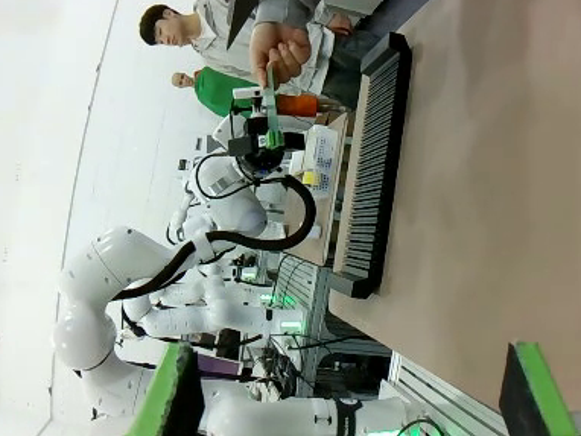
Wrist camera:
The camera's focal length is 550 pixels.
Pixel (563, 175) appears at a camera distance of 0.5 meters.
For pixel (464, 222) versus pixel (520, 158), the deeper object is pixel (464, 222).
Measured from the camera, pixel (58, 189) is 5.4 meters away.
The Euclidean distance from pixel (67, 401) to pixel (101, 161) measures 2.6 meters.
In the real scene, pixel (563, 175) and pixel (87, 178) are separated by 5.6 meters, point to point.
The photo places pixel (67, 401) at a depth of 5.4 meters.
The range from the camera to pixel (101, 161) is 5.5 meters.
